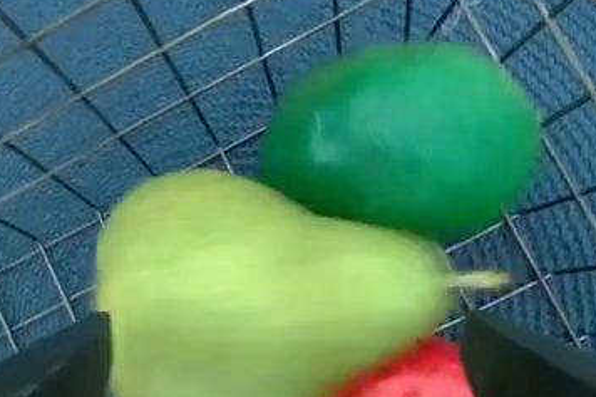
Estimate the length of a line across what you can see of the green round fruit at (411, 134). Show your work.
Real span ≈ 7.6 cm
Edges: (280, 105), (538, 162)
Span in pixels = √((538 − 280)² + (162 − 105)²) = 264 px
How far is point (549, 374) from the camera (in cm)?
8.0
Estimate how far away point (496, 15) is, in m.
0.208
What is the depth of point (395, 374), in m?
0.133
